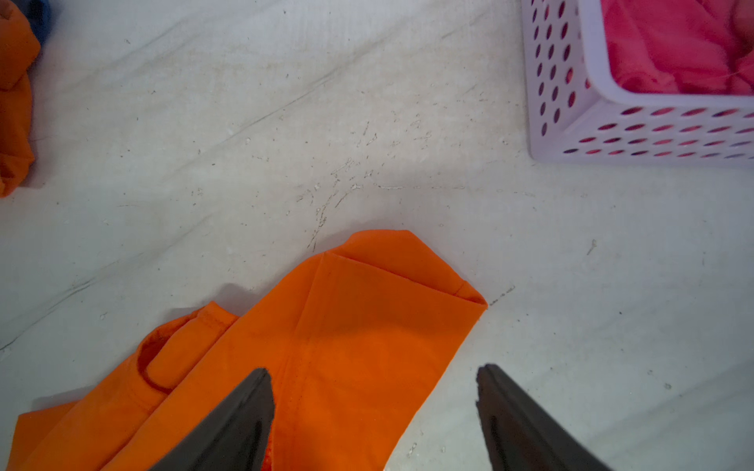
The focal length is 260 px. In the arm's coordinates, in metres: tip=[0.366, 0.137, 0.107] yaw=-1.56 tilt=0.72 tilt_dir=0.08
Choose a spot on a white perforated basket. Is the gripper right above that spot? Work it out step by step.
White perforated basket: at (593, 121)
Going straight down, the gripper lands at: (382, 347)
Gap right in the image: about 0.117 m
Gap up in the image: about 0.115 m
Image right, in the arm's axes = (cos(yaw), sin(yaw)) = (cos(-1.56), sin(-1.56)) = (0.011, -1.000)
Image up, in the arm's axes = (-sin(yaw), cos(yaw)) = (1.000, 0.011)
Move = gap right * image right + gap up * image up = 0.117 * (0.011, -1.000) + 0.115 * (1.000, 0.011) = (0.116, -0.116) m
Goal = tip + move = (0.366, 0.137) + (0.116, -0.116) = (0.482, 0.021) m
Length of the move = sqrt(0.116^2 + (-0.116)^2) = 0.164 m
Lined up (within 0.02 m)? 0.164 >= 0.02, so no
